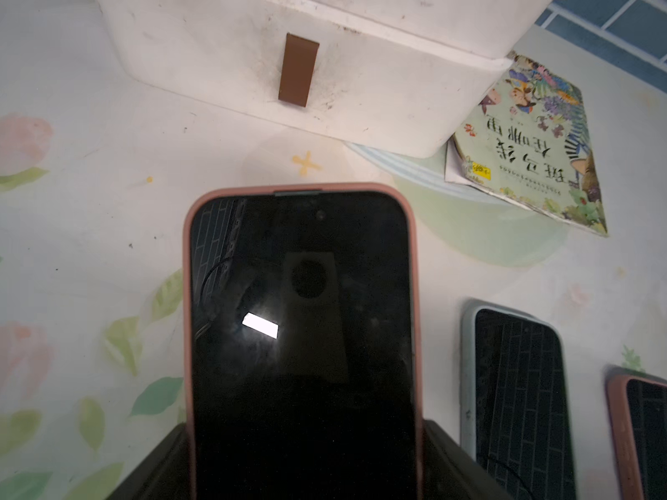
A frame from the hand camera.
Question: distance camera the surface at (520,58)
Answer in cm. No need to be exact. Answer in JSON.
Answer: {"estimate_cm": 35}

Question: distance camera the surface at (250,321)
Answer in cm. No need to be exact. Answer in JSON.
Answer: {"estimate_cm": 8}

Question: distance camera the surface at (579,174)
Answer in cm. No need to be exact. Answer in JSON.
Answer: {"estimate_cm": 31}

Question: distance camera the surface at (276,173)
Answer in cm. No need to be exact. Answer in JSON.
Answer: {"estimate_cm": 21}

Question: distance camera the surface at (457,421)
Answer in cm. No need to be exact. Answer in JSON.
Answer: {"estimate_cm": 18}

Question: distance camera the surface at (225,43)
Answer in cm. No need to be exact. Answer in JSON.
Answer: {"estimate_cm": 18}

